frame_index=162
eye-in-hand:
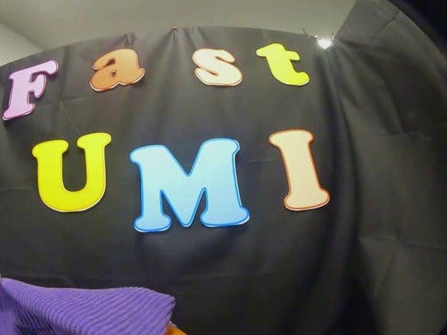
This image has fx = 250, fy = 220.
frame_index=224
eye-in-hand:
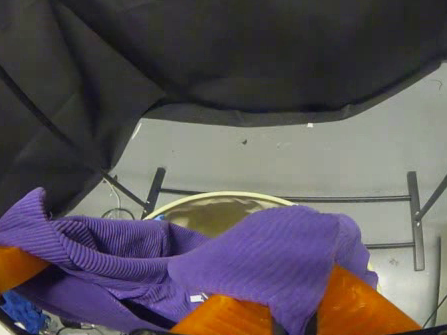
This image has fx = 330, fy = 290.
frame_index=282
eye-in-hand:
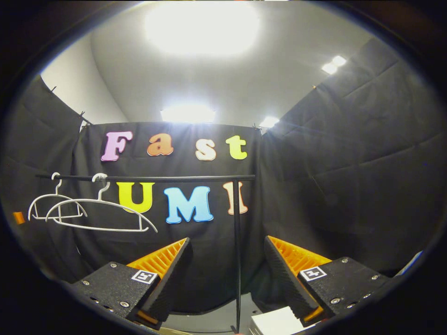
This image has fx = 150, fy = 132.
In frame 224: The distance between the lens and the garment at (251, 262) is 4.6 in.
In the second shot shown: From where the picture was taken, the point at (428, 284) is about 26.4 in away.
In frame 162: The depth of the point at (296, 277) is 30.9 in.
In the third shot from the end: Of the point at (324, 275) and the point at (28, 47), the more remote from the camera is the point at (28, 47).
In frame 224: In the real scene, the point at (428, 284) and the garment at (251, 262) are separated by 32.1 in, point to point.
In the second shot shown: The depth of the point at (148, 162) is 49.0 in.
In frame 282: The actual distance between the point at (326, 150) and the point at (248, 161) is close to 33.4 in.
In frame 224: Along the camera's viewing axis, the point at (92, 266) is 6.5 in out.
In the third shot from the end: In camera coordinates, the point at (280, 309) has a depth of 29.4 in.
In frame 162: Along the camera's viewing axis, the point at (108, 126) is 34.2 in out.
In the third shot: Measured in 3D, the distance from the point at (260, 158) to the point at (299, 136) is 22.2 in.
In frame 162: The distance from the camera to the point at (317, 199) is 34.1 in.
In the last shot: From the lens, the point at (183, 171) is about 50.1 in away.
